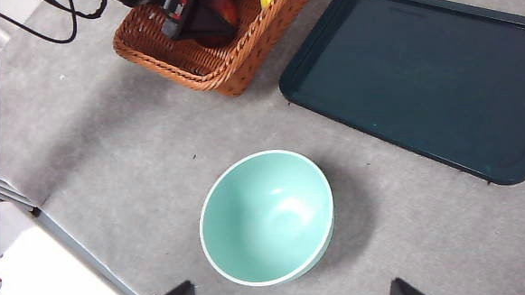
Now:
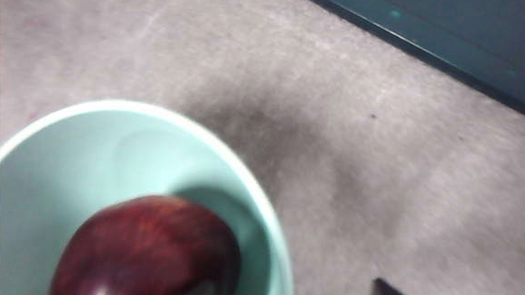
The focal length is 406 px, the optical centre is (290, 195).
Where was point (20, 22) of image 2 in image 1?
[215, 138]
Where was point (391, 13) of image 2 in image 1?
[373, 124]
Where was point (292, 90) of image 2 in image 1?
[333, 156]
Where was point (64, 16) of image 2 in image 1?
[235, 135]
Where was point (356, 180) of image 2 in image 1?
[362, 189]
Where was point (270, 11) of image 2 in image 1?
[324, 128]
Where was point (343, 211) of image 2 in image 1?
[356, 202]
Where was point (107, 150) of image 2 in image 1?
[258, 177]
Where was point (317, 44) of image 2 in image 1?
[344, 138]
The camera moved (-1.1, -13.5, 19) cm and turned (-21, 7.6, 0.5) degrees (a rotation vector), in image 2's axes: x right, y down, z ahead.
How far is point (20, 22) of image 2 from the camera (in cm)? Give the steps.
In image 1: (215, 138)
Lens distortion: small
With the camera's turn undone = (215, 138) rotated by (21, -7.6, -0.5) degrees = (141, -35)
Parallax in x = 141 - 20 = 121 px
Pixels from centre = 141 - 290 = -149 px
Depth = (focal length * move right - pixels from centre * move ahead) / parallax = (406 * (-1.1) - (-149) * 19) / 121 = (-446.6 - (-2831)) / 121 = 2384.4 / 121 = 19.7 cm
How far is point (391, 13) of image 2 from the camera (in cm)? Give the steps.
In image 1: (373, 124)
Lens distortion: small
With the camera's turn undone = (373, 124) rotated by (21, -7.6, -0.5) degrees = (324, -46)
Parallax in x = 324 - 391 = -67 px
Pixels from centre = 324 - 290 = 34 px
Depth = (focal length * move right - pixels from centre * move ahead) / parallax = (406 * (-1.1) - 34 * 19) / (-67) = (-446.6 - 646) / (-67) = -1092.6 / (-67) = 16.3 cm
